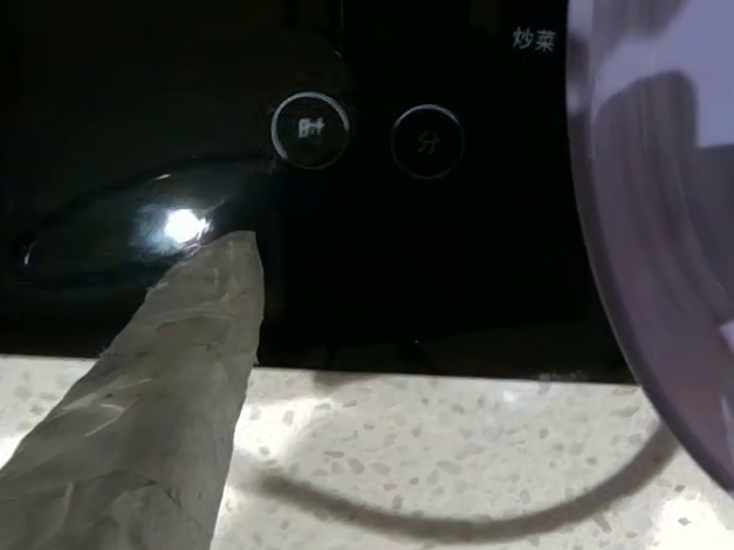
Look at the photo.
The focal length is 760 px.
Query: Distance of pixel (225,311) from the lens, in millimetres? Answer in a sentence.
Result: The camera is separated from pixel (225,311) by 108 millimetres.
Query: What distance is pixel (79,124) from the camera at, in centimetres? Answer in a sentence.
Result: From the viewpoint of this photo, pixel (79,124) is 13.6 centimetres away.
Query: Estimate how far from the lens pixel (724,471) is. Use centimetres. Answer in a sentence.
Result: Seen from the camera, pixel (724,471) lies at a depth of 12.5 centimetres.
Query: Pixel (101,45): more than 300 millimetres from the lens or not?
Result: no
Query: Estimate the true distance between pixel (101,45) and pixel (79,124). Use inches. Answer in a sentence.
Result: As the crow flies, pixel (101,45) to pixel (79,124) is 0.5 inches.
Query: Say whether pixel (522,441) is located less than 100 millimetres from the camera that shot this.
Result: no
